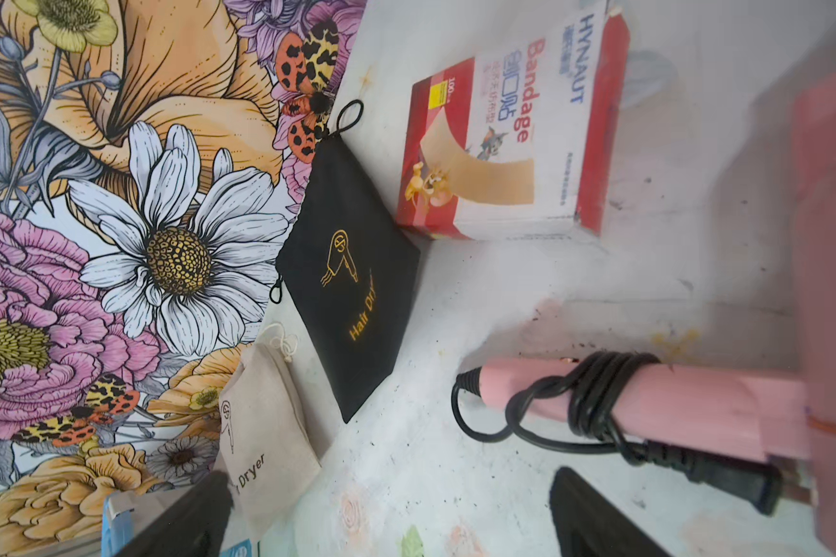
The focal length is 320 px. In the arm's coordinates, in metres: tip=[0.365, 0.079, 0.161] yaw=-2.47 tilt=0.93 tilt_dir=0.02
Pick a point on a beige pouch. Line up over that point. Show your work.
Beige pouch: at (268, 458)
Going straight down, the gripper lands at: (546, 407)
Error right in the image ≈ -0.304 m
Error up in the image ≈ -0.109 m
Image right, in the arm's axes = (cos(yaw), sin(yaw)) = (cos(-2.47), sin(-2.47)) = (-0.783, -0.622)
Image up, in the arm's axes = (-sin(yaw), cos(yaw)) = (0.622, -0.783)
Move = error right * image right + error up * image up = -0.304 * (-0.783, -0.622) + (-0.109) * (0.622, -0.783) = (0.170, 0.274) m
Target = tip + move = (0.365, 0.079) + (0.170, 0.274) = (0.535, 0.353) m
Length of the move = sqrt(0.170^2 + 0.274^2) = 0.322 m
Lined up already (within 0.02 m)? 0.322 >= 0.02, so no
